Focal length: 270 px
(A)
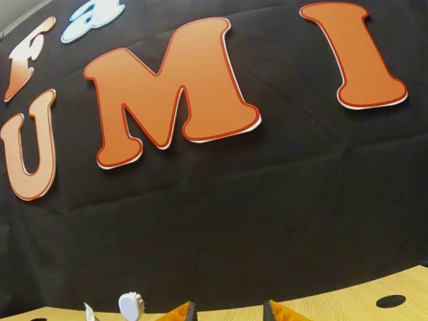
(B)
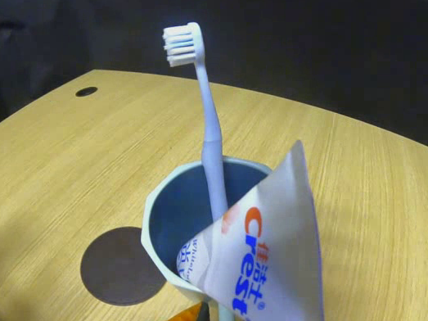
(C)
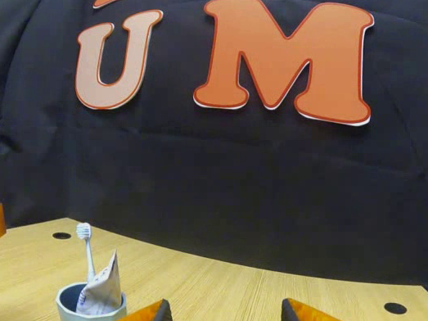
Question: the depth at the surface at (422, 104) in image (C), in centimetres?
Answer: Roughly 40.2 cm from the viewpoint.

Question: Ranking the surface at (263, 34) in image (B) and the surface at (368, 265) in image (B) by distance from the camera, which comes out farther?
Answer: That's the surface at (263, 34) in image (B).

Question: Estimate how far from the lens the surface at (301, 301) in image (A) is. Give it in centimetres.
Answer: 41.8 cm from the camera.

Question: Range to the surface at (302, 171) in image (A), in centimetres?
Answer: Roughly 46.1 cm from the viewpoint.

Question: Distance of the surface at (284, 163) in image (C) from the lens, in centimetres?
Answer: Roughly 51.8 cm.

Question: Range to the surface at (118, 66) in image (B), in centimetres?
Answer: Around 64.9 cm.

